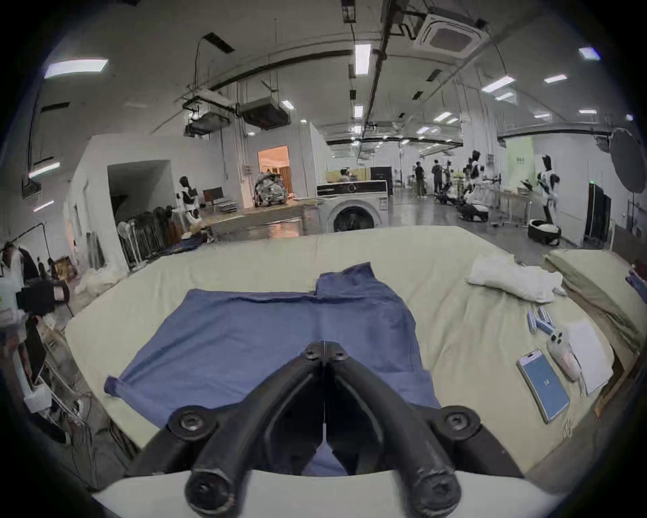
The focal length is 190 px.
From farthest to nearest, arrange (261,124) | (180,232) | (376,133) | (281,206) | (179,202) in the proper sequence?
(376,133) > (261,124) > (180,232) > (179,202) > (281,206)

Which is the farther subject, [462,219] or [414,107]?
[414,107]

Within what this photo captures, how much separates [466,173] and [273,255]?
497.6 cm

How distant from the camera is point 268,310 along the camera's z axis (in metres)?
0.48

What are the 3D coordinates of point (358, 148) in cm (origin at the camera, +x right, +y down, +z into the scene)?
(139.2, -445.7, 680.7)

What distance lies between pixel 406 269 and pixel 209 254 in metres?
1.00

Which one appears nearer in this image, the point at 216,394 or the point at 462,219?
the point at 216,394

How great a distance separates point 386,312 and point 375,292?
7.9cm

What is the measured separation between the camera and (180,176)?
4.06 meters

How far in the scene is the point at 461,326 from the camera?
1.061 feet

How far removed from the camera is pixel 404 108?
567.9 cm

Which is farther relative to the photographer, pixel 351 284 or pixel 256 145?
pixel 256 145

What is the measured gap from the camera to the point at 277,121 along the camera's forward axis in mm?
5121

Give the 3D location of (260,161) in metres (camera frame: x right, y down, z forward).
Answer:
(-2.249, -3.524, 6.109)

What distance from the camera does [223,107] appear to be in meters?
3.83

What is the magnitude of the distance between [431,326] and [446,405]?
17.9 centimetres

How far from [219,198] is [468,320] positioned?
6.47 m

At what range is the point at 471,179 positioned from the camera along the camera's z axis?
10.163ft

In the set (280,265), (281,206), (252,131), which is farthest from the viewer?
(252,131)

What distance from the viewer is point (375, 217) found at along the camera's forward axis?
156.6 cm

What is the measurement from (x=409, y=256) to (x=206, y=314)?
714 millimetres

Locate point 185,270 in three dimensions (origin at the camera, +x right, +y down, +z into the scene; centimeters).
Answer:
(-66.1, 5.6, 76.9)

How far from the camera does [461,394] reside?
0.642ft
